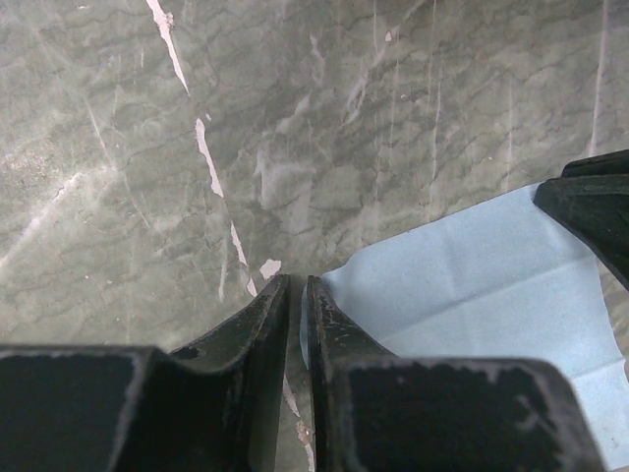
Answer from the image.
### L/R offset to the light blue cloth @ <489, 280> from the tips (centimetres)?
8 centimetres to the right, approximately.

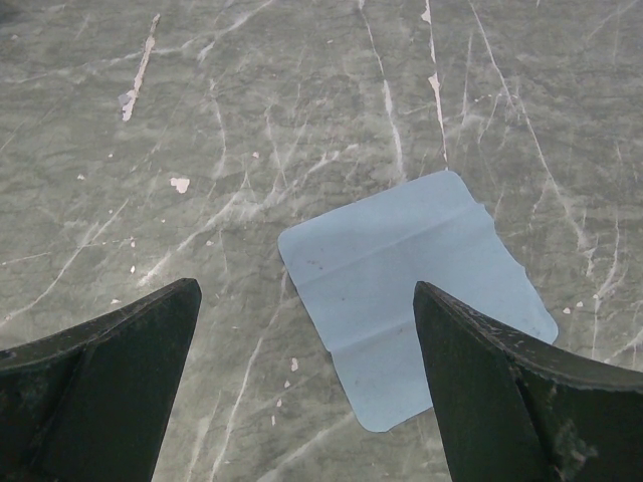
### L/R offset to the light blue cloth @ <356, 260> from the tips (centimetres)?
2 centimetres to the right, approximately.

